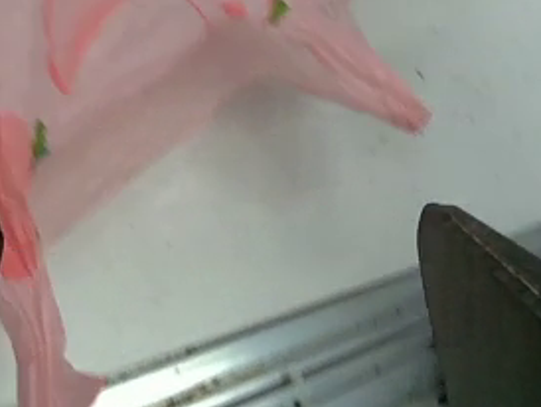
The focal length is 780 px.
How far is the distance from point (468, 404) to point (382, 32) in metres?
0.547

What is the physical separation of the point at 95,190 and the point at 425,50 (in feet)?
1.035

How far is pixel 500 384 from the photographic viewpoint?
0.110 m

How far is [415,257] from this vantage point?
62.8 centimetres

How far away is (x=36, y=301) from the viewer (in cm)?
30.7

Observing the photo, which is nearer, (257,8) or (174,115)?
(257,8)

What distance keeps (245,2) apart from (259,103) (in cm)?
14.4

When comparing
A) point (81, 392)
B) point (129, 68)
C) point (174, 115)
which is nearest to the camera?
point (81, 392)

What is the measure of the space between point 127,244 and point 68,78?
0.626ft

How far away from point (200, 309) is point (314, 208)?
118 millimetres

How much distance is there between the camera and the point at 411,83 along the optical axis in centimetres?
64.8

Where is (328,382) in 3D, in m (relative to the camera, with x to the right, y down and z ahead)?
(0.042, 0.129, 0.582)

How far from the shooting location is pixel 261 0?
0.444 m

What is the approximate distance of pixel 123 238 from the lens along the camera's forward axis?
0.516m

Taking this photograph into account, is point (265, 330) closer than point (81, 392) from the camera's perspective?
No

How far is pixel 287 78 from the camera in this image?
46.4cm

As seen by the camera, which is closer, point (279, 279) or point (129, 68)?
point (129, 68)

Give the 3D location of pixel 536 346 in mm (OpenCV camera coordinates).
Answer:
(32, 17, 96)

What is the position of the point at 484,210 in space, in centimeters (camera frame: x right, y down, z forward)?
(18.1, 0.5, 66.8)

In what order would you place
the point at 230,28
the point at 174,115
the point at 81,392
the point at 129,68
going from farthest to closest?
1. the point at 174,115
2. the point at 230,28
3. the point at 129,68
4. the point at 81,392

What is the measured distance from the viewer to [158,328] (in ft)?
1.710

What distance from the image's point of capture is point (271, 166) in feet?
1.888

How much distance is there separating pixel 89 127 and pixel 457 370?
260 mm
